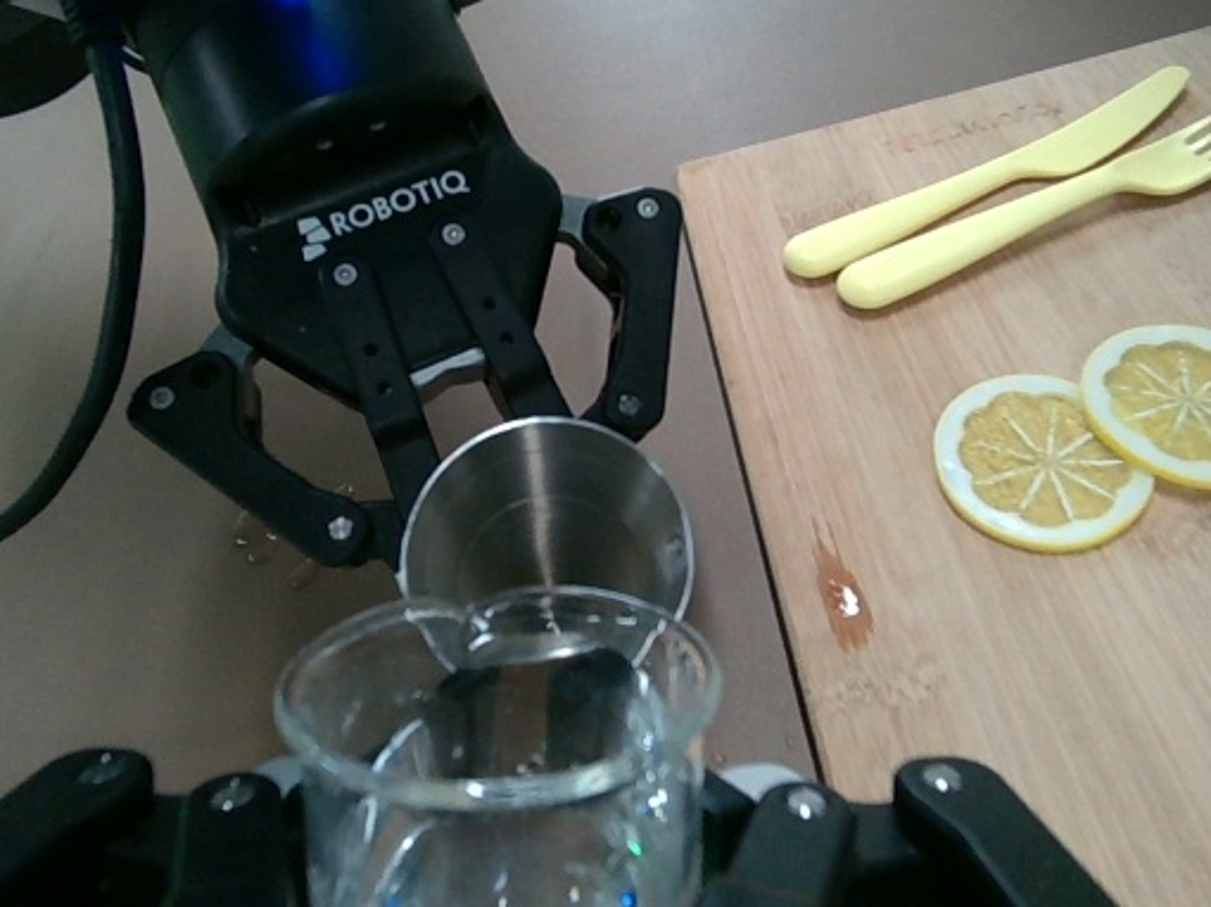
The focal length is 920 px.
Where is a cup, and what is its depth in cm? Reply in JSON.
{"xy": [499, 753], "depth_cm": 13.4}
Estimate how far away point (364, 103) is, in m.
0.191
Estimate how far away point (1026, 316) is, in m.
0.298
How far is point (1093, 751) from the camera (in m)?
0.214
